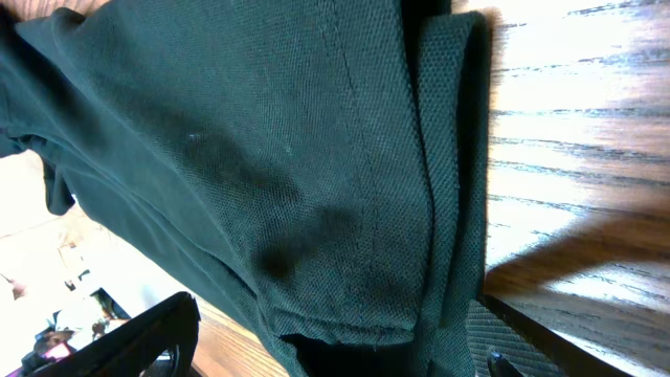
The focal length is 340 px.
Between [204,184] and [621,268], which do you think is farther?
[204,184]

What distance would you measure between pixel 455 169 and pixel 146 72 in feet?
0.45

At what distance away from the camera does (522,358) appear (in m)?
0.07

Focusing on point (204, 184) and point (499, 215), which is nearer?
point (499, 215)

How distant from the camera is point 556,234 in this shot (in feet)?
0.26

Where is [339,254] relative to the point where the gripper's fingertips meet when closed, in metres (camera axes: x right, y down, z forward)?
(0.002, -0.015, 0.003)

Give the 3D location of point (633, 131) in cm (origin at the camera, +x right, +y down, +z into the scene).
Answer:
(5.6, -1.0, 6.2)

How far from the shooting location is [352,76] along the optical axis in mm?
80

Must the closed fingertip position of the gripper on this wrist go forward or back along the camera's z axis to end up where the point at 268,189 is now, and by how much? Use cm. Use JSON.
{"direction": "forward", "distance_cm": 1.9}

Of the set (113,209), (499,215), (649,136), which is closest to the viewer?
(649,136)

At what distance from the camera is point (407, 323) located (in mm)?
87

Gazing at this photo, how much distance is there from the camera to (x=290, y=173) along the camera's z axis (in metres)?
0.11

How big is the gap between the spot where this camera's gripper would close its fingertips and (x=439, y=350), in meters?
0.04

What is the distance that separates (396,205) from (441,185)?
0.043ft

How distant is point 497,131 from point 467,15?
0.088 ft

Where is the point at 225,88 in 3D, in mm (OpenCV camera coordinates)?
(-37, -34, 117)

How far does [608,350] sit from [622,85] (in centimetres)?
6.4

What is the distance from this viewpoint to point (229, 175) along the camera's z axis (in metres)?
0.12

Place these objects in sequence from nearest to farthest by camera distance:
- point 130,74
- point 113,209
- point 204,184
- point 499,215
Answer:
1. point 499,215
2. point 204,184
3. point 130,74
4. point 113,209

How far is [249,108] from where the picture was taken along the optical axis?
113 millimetres

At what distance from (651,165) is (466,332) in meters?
0.06

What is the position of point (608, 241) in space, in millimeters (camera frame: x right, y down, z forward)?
(60, 12, 73)

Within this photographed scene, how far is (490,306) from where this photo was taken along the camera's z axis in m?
0.08

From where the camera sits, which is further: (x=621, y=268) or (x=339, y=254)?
(x=339, y=254)

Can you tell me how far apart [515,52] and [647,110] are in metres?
0.03

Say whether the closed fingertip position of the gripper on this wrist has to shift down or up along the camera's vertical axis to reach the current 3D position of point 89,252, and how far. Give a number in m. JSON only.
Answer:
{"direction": "down", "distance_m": 0.099}

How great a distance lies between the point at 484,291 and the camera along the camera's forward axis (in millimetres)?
99
